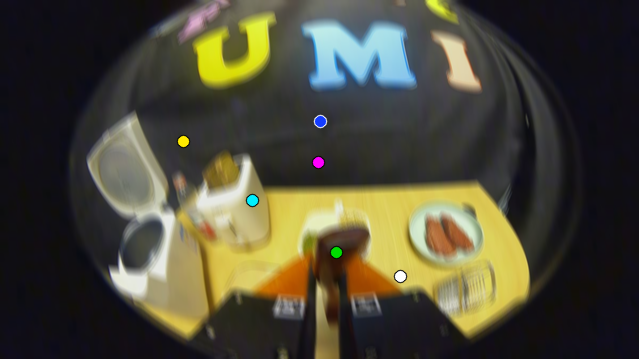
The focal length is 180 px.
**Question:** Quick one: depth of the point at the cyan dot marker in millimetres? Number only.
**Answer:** 347

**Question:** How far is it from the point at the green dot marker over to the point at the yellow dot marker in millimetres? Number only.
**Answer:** 765

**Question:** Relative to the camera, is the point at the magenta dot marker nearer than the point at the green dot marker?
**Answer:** No.

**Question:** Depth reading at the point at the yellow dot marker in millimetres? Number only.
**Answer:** 528

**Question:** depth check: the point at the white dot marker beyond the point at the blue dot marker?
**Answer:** No.

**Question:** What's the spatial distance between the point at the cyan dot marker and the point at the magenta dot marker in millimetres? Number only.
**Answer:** 298

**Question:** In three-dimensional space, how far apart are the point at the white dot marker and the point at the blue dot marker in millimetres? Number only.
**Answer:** 512

